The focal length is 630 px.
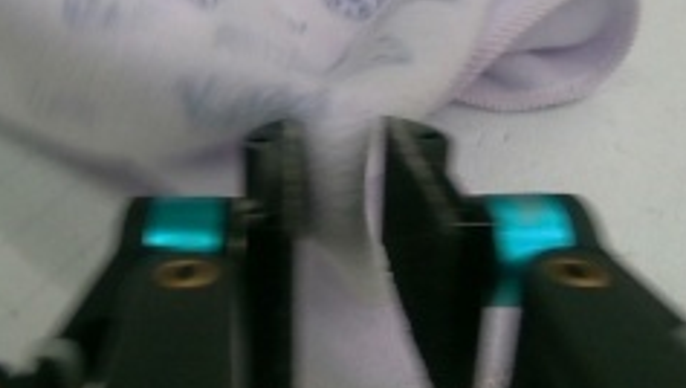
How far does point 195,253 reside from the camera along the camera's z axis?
0.071 metres

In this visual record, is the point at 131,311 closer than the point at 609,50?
Yes

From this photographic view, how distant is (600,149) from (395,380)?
113 millimetres

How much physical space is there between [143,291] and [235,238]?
0.015m

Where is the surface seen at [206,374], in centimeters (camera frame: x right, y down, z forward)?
(-1.2, 1.6, 5.5)

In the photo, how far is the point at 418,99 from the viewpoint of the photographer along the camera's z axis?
0.426 feet

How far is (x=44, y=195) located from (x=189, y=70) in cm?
8.2

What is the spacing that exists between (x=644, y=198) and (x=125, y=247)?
18.5 centimetres

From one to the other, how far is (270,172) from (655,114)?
0.194 meters

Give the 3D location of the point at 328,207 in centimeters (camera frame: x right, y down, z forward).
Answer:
(-0.3, 0.2, 11.7)

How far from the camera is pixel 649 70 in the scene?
248 mm

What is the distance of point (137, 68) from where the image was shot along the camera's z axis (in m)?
0.140

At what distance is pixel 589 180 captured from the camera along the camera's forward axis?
8.49 inches

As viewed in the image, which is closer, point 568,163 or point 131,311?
point 131,311

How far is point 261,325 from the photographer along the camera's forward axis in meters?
0.077

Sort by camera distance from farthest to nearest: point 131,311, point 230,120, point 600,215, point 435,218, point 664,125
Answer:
1. point 664,125
2. point 600,215
3. point 230,120
4. point 435,218
5. point 131,311

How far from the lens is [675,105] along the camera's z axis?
23.9 centimetres

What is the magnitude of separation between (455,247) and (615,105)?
180mm

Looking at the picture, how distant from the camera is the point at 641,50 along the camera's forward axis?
0.254m

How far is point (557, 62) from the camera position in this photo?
225mm

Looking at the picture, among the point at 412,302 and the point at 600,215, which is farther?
the point at 600,215

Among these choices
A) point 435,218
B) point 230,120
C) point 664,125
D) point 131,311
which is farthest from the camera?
point 664,125

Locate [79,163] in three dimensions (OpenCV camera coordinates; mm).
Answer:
(-86, -10, 197)
